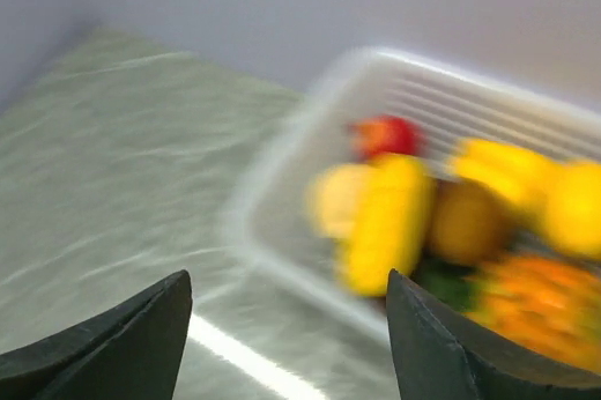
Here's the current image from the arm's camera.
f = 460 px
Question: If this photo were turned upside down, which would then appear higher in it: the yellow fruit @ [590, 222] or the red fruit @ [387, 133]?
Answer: The yellow fruit.

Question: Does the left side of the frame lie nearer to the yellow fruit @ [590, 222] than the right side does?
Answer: No.

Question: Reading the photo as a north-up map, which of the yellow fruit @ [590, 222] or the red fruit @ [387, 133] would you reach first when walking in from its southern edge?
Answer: The yellow fruit.

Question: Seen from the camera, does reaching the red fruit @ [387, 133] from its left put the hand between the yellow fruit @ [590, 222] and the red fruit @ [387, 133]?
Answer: No.

